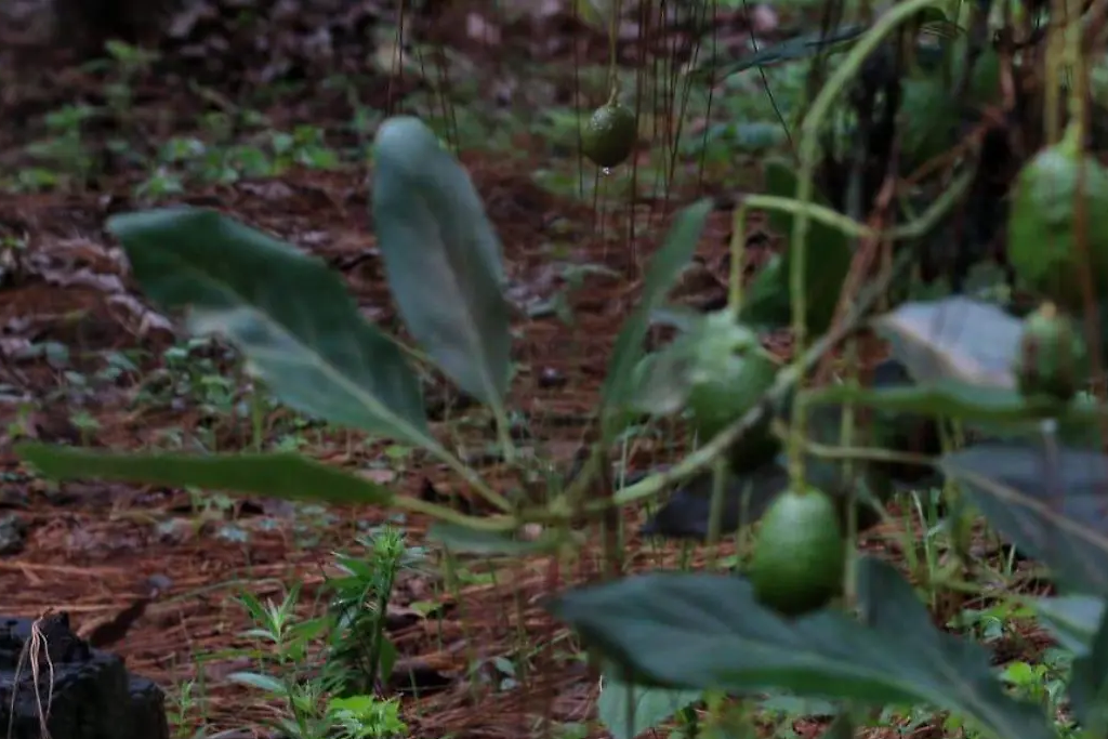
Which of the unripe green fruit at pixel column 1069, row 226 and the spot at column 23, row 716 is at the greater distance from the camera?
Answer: the spot at column 23, row 716
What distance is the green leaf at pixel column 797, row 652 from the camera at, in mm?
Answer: ~1112 millimeters
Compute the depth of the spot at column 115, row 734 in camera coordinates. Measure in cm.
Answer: ~230.4 centimeters
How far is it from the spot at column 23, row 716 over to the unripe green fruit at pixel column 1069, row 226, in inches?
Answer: ~53.8 inches
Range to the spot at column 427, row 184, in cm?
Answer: ~122.4 centimeters
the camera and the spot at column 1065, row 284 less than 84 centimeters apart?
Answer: no
